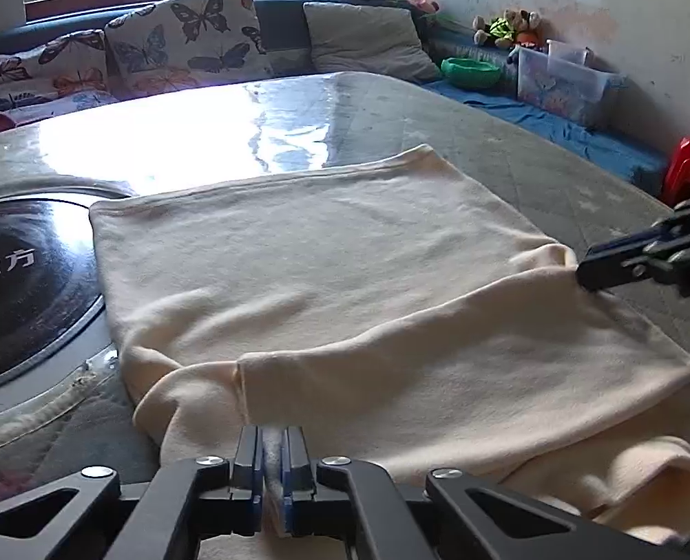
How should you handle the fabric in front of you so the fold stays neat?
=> Grip it gently by its edges, move it slowly and lay it flat without dragging it.
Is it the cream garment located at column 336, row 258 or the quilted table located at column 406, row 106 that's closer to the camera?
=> the cream garment
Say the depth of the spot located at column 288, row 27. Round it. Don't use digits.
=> seven feet
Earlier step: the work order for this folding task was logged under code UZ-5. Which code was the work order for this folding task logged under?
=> The work order was logged under code UZ-5.
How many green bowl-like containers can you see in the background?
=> There is one green bowl-like container.
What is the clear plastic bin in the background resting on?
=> The clear plastic bin is resting on a blue cloth-covered surface.
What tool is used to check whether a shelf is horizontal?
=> A spirit level
